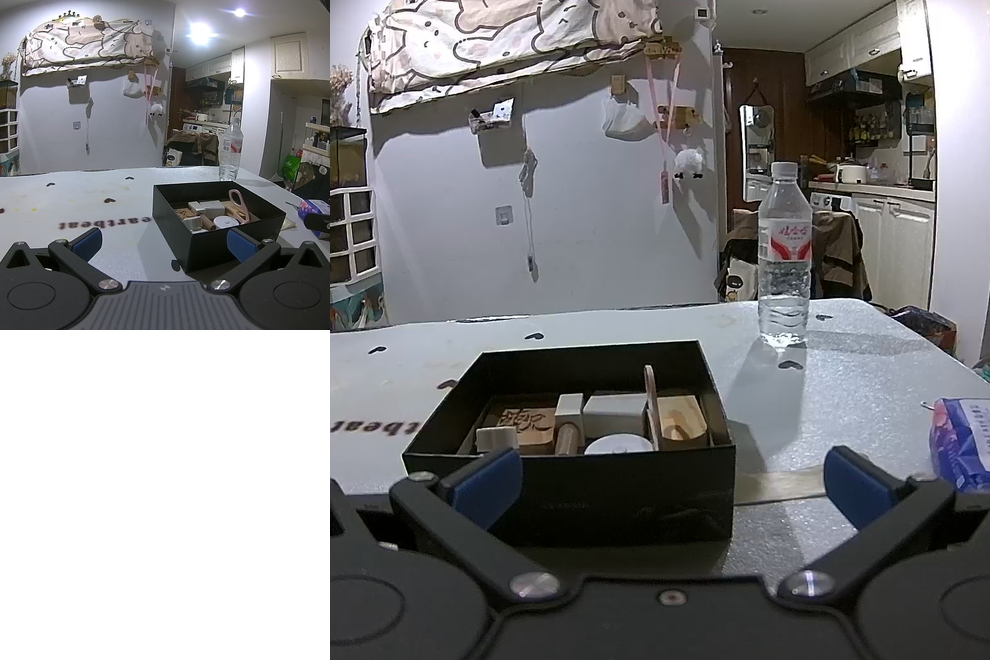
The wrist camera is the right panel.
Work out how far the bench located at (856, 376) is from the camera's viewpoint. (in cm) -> 47.1 cm
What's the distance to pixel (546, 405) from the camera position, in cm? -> 40.2 cm
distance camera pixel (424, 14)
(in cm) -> 111.8 cm
